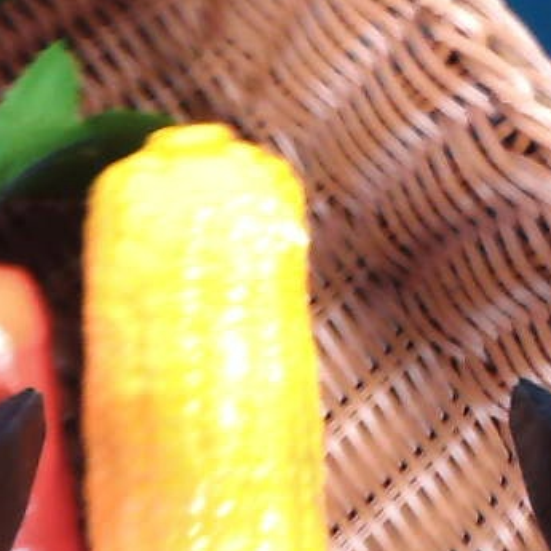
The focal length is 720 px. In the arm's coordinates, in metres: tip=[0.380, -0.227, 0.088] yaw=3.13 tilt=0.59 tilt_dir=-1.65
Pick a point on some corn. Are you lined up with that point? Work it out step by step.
Corn: at (203, 388)
Spot straight below the gripper: (284, 403)
Offset right in the image ≈ -0.014 m
Offset up in the image ≈ 0.003 m
Image right, in the arm's axes = (cos(yaw), sin(yaw)) = (cos(3.13), sin(3.13)) = (-1.000, 0.012)
Image up, in the arm's axes = (-sin(yaw), cos(yaw)) = (-0.012, -1.000)
Move = offset right × image right + offset up × image up = -0.014 × (-1.000, 0.012) + 0.003 × (-0.012, -1.000) = (0.014, -0.003) m
Goal = tip + move = (0.380, -0.227) + (0.014, -0.003) = (0.394, -0.230) m
Length of the move = √(0.014² + (-0.003)²) = 0.014 m
Lined up (within 0.02 m)? 0.014 < 0.02, so yes
